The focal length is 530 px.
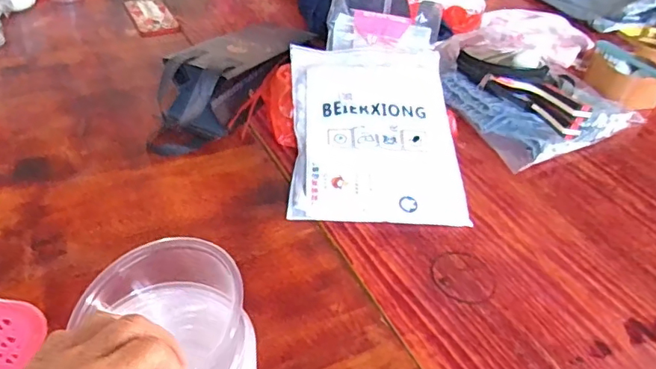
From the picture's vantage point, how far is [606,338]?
1.855ft

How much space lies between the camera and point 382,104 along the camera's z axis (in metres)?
0.746

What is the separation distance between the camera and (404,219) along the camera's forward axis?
0.654m

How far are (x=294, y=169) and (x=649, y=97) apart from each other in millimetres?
634

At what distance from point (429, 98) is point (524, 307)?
0.323 metres

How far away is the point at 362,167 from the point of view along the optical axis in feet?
2.258

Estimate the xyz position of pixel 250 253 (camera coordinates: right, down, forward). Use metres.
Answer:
(-0.088, 0.078, 0.589)

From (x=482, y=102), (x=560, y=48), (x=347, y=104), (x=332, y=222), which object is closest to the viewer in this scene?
(x=332, y=222)

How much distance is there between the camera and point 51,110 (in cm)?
76.2

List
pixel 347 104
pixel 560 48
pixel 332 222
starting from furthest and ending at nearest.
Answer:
pixel 560 48, pixel 347 104, pixel 332 222

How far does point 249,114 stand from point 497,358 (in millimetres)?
474

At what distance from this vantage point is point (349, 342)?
523 millimetres

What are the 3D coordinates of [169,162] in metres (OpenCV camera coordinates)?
(-0.218, -0.030, 0.712)

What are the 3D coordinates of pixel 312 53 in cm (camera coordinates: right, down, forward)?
(-2.5, -20.1, 81.4)

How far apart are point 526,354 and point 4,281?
546 millimetres

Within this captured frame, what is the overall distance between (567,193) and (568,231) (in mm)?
73

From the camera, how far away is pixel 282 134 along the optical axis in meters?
0.751

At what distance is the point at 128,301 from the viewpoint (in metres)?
0.377

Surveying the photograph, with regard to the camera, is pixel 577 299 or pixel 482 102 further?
pixel 482 102

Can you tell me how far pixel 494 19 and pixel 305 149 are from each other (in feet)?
1.962

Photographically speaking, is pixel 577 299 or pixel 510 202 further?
pixel 510 202

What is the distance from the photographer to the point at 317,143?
70.9 cm
